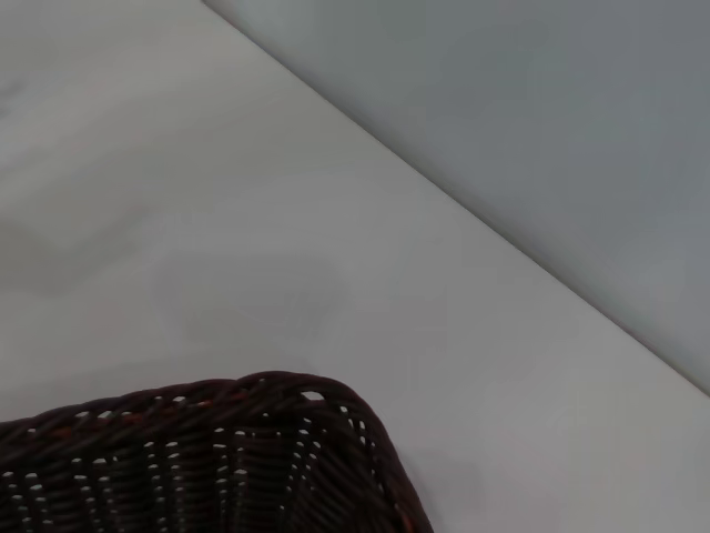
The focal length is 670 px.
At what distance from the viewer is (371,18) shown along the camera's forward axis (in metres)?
0.40

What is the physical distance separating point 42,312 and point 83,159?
109mm

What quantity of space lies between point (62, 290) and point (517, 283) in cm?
25.7

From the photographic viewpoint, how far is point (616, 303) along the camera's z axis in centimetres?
40.5

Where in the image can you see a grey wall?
(533, 133)

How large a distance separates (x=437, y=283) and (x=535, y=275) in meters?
0.07

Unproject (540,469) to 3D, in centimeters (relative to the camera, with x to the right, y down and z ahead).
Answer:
(8.9, 10.1, 33.8)

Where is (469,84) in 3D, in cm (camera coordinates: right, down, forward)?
(6.1, -10.3, 38.1)

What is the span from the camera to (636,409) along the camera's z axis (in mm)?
372

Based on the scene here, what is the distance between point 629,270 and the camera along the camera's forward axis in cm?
38.2

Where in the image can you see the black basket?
(223, 455)

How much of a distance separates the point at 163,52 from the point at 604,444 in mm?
383

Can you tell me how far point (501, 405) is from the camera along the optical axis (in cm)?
35.5

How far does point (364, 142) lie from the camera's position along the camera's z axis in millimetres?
456

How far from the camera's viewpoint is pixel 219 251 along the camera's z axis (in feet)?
1.27

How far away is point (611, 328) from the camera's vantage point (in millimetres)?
403
